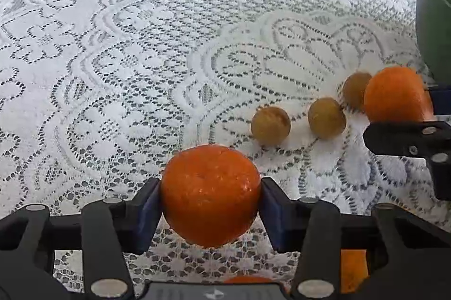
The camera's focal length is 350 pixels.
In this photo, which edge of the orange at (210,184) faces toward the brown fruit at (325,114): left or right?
right
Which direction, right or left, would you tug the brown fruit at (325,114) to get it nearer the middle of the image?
left
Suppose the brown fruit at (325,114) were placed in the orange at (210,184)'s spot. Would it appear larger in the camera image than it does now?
yes
